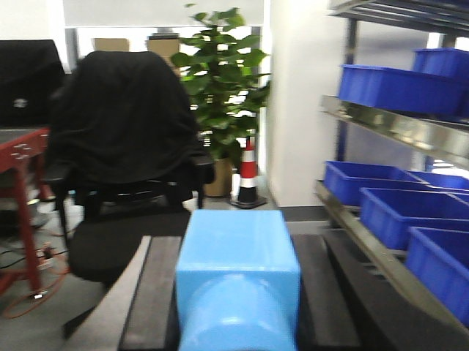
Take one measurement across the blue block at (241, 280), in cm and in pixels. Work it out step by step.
Real size: about 2.9 cm
Edges: (176, 280), (299, 280)
Apparent size = 299 - 176 = 123 px
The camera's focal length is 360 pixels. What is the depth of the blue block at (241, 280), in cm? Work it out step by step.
Distance = focal length * real size / apparent size = 360 * 2.9 / 123 = 8.5 cm
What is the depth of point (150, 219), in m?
1.520
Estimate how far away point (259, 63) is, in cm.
265.0
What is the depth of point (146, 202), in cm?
169.4
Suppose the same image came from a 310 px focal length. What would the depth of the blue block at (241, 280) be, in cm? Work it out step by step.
Distance = focal length * real size / apparent size = 310 * 2.9 / 123 = 7.3 cm
